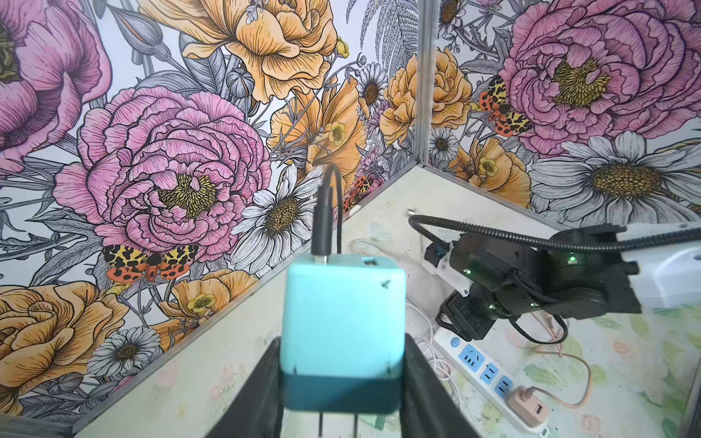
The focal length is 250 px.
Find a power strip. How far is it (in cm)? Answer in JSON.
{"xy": [478, 367], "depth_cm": 44.4}
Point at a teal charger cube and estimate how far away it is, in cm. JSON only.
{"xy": [344, 317], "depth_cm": 7.9}
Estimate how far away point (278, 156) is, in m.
0.586
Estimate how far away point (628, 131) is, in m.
0.498
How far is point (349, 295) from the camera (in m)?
0.079
